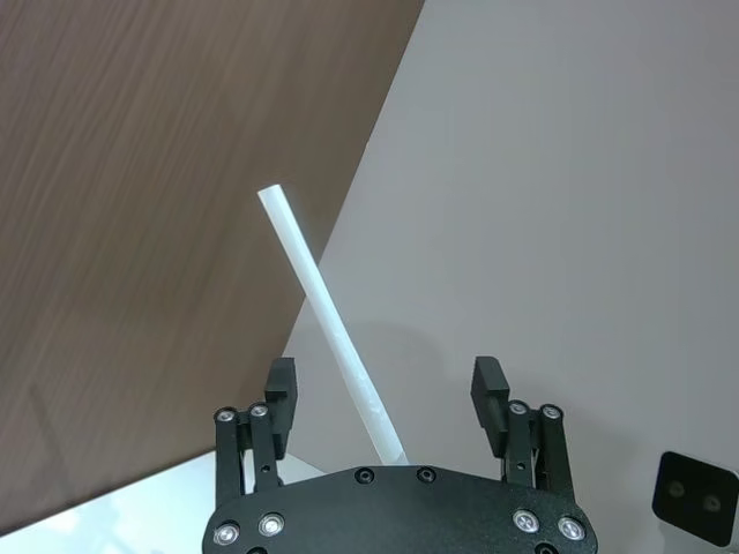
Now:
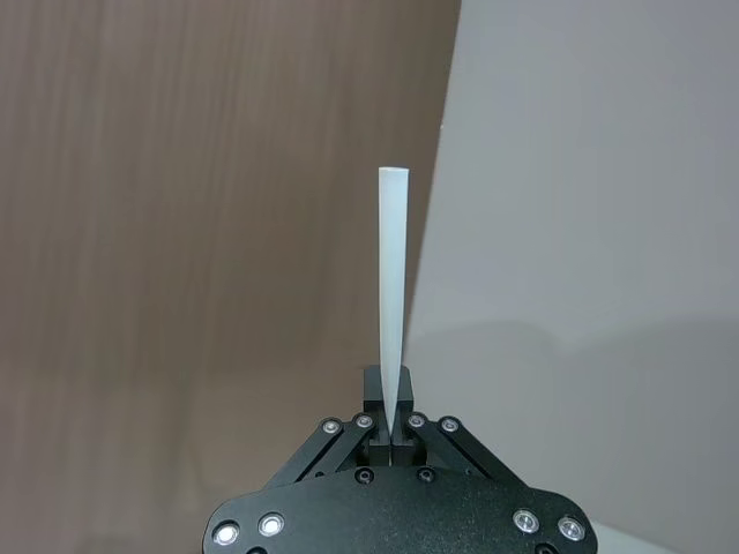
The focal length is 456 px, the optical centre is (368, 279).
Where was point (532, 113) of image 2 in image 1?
[487, 128]
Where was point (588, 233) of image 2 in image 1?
[517, 252]
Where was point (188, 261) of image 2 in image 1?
[104, 178]
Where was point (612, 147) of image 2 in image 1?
[554, 176]
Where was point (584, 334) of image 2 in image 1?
[496, 348]
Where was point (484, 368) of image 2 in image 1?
[392, 369]
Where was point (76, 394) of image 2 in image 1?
out of view
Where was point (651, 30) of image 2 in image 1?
[606, 78]
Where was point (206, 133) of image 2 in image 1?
[157, 37]
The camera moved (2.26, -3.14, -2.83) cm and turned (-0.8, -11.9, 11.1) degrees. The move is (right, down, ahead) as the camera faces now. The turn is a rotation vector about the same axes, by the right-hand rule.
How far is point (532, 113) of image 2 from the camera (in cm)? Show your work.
In image 1: (487, 128)
Lens distortion: small
With the camera's turn undone = (487, 128) rotated by (0.8, 11.9, -11.1) degrees = (560, 78)
Shift in y = 78 - 113 = -35 px
Pixels from centre = 78 - 279 = -201 px
Depth = (focal length · move down - pixels from centre · move ahead) / shift = (456 · (-3.14) - (-201) · (-2.83)) / (-35) = (-1431.84 - 568.83) / (-35) = -2000.67 / (-35) = 57.2 cm
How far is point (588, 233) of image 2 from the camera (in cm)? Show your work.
In image 1: (517, 252)
Lens distortion: small
With the camera's turn undone = (517, 252) rotated by (0.8, 11.9, -11.1) degrees = (621, 202)
Shift in x = 621 - 588 = 33 px
Pixels from centre = 621 - 368 = 253 px
Depth = (focal length · move right - pixels from centre · move ahead) / shift = (456 · 2.26 - 253 · (-2.83)) / 33 = (1030.56 - (-715.99)) / 33 = 1746.55 / 33 = 52.9 cm
